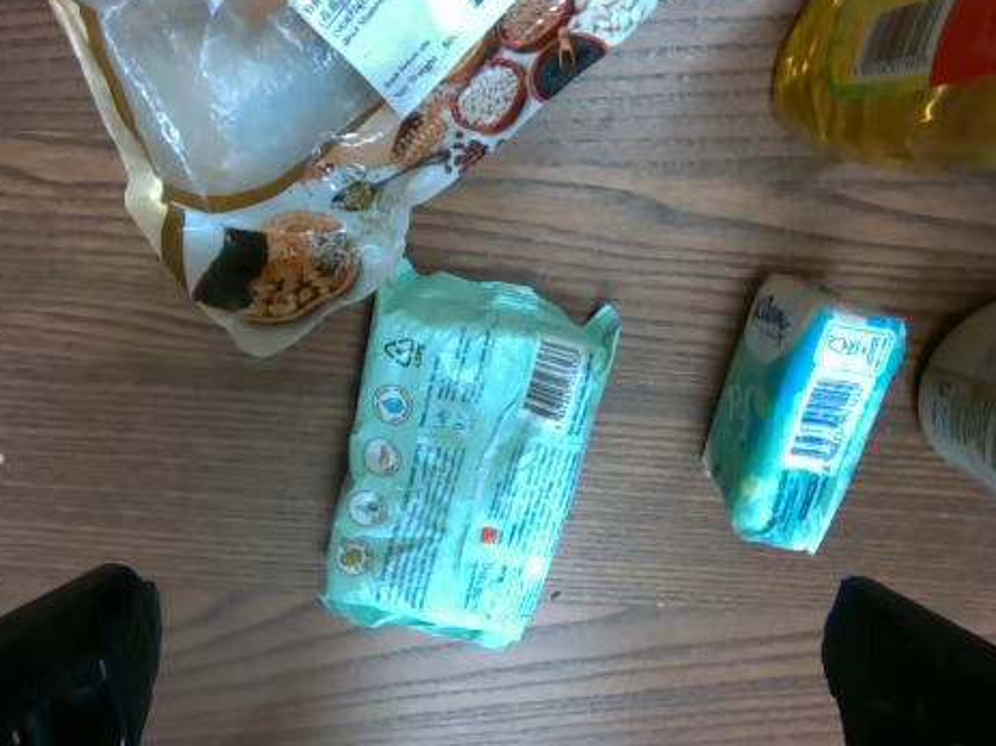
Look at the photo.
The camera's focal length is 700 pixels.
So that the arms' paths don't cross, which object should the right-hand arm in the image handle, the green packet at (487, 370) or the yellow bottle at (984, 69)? the yellow bottle
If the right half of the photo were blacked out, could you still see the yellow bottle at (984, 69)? no
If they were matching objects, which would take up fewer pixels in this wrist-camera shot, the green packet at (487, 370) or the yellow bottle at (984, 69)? the green packet
